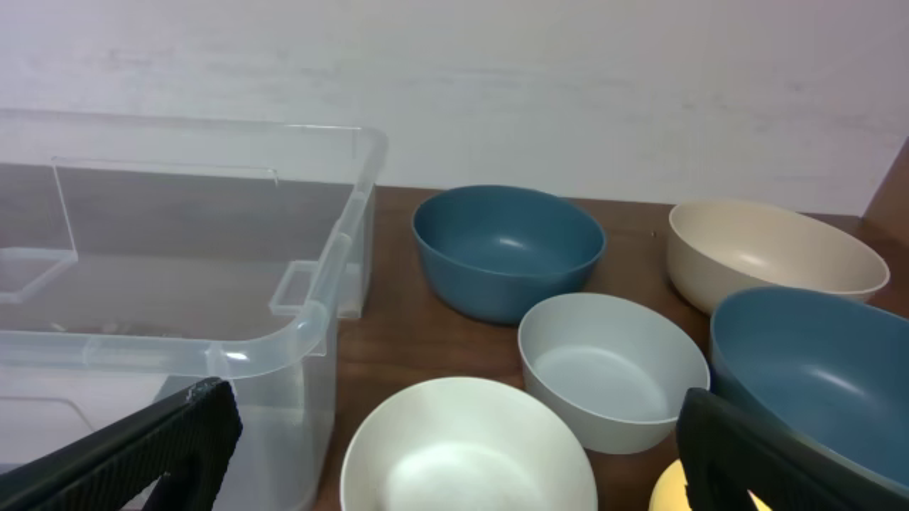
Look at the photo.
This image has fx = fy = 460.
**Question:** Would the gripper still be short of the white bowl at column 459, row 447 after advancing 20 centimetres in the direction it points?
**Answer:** no

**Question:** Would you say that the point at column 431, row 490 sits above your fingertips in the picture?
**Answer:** no

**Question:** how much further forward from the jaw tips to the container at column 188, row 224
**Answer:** about 30.6 centimetres

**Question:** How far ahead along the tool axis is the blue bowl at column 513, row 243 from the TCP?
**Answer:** about 36.6 centimetres

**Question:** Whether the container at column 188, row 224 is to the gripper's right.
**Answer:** no

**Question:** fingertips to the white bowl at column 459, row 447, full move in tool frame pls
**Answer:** right 0.5 centimetres, then down 14.4 centimetres, then forward 12.6 centimetres

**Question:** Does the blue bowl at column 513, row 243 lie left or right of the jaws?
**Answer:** right

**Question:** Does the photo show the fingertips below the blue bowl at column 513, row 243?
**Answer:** yes

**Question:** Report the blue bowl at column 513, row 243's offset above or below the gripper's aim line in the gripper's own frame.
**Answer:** down 11.7 centimetres

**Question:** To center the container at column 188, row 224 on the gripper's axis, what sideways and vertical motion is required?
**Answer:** left 23.4 centimetres, then down 7.4 centimetres

